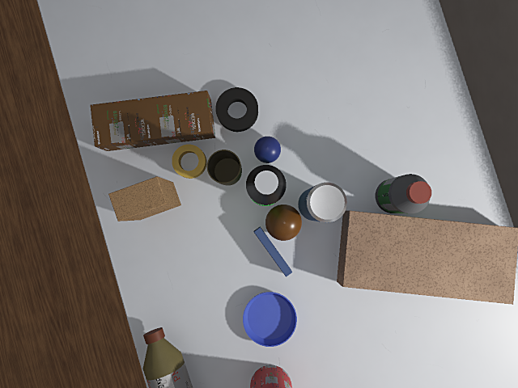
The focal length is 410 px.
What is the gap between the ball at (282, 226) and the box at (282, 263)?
0.005 metres.
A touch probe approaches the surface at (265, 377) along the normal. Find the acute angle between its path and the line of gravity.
90 deg.
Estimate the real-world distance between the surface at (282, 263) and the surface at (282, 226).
0.061 metres.
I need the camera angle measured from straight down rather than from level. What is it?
3 deg.
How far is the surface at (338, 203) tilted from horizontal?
0 deg.
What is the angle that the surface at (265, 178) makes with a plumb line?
90 deg.
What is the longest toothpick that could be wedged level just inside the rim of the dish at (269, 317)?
0.082 metres.
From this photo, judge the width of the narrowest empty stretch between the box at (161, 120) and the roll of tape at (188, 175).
0.008 metres.
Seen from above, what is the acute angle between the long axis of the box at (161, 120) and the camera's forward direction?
88 deg.
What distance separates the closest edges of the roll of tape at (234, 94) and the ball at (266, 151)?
0.027 metres.
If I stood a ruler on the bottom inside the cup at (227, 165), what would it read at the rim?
0.071 metres.
